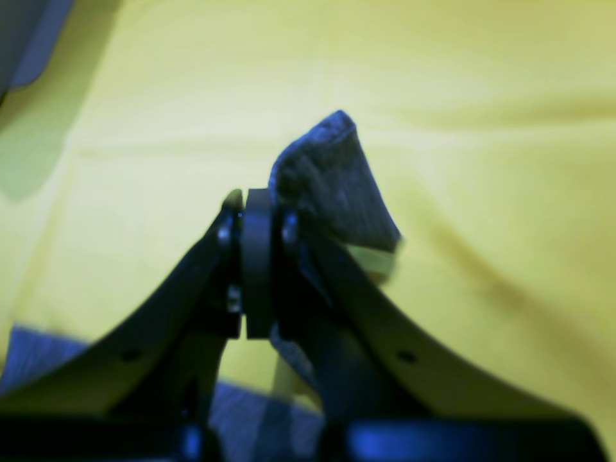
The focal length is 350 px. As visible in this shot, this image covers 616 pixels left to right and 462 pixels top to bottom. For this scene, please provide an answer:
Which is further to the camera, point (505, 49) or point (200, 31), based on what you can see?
point (200, 31)

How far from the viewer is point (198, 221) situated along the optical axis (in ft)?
0.748

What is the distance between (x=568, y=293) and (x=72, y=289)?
290mm

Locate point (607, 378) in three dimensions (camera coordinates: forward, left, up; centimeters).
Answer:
(14.2, -11.6, -5.7)

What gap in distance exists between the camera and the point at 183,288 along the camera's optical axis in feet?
0.246

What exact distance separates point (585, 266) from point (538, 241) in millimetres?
20

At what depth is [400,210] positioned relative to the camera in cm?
18.9

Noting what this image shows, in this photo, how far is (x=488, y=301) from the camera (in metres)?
0.163

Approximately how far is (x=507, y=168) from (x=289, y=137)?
126 mm

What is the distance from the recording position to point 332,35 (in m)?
0.251

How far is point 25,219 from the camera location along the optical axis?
280 millimetres

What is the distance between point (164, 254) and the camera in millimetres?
227

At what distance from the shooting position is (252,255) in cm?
9.4

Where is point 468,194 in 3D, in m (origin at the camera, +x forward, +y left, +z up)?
(0.180, -0.080, 0.018)

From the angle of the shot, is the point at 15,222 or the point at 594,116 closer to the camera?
the point at 594,116

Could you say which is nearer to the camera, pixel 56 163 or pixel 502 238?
pixel 502 238

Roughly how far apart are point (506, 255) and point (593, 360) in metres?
0.051

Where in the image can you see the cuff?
(329, 187)
